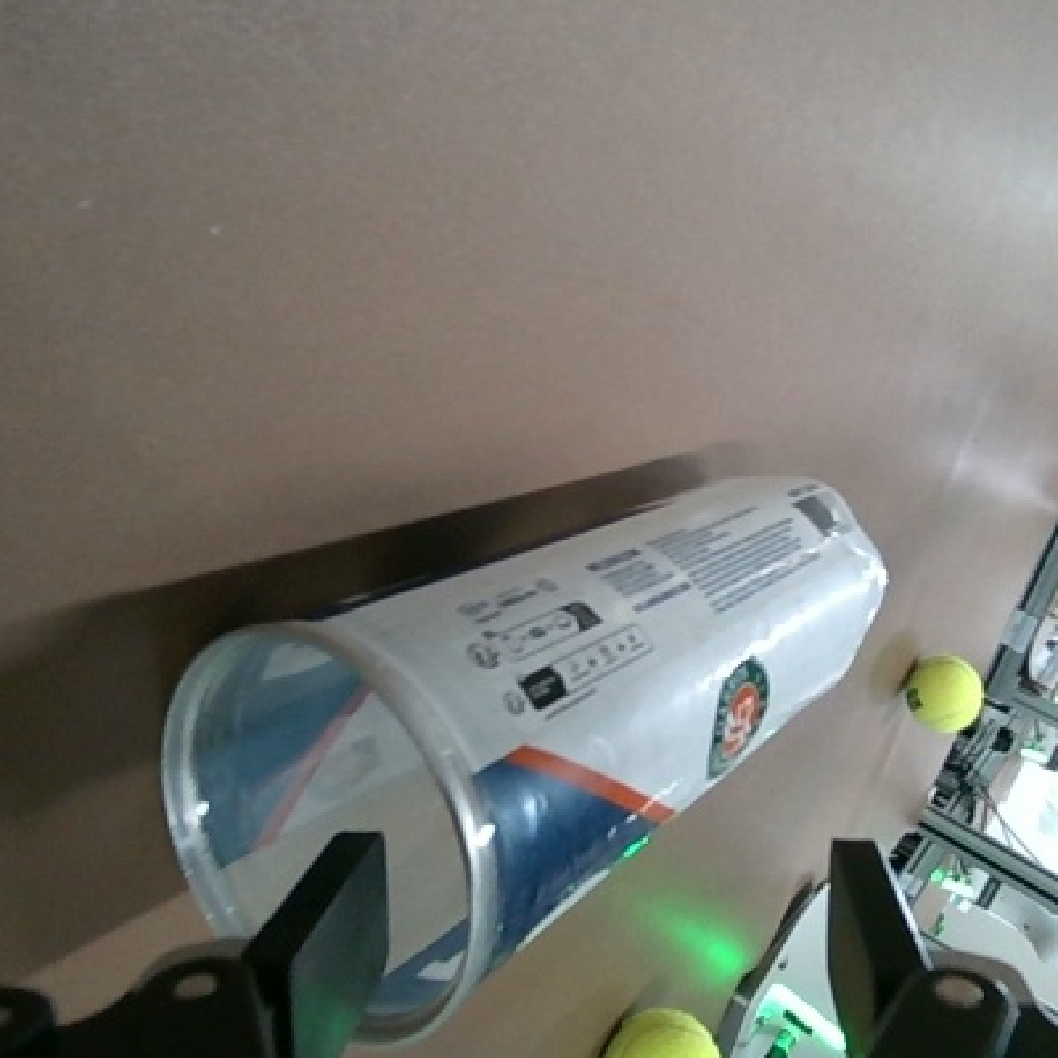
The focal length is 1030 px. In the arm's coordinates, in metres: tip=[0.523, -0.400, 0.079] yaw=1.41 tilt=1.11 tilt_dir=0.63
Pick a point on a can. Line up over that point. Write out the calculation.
Can: at (514, 715)
Going straight down, the gripper lands at: (508, 850)
Error right in the picture ≈ 0.018 m
Error up in the picture ≈ 0.008 m
Picture right, in the arm's axes = (cos(yaw), sin(yaw)) = (cos(1.41), sin(1.41)) = (0.160, 0.987)
Picture up, in the arm's axes = (-sin(yaw), cos(yaw)) = (-0.987, 0.160)
Move = error right × picture right + error up × picture up = 0.018 × (0.160, 0.987) + 0.008 × (-0.987, 0.160) = (-0.005, 0.019) m
New position = tip + move = (0.523, -0.400) + (-0.005, 0.019) = (0.518, -0.381) m
Distance to move = √((-0.005)² + 0.019²) = 0.01965 m
Lined up to begin with (within 0.02 m)? 0.01965 < 0.02, so yes
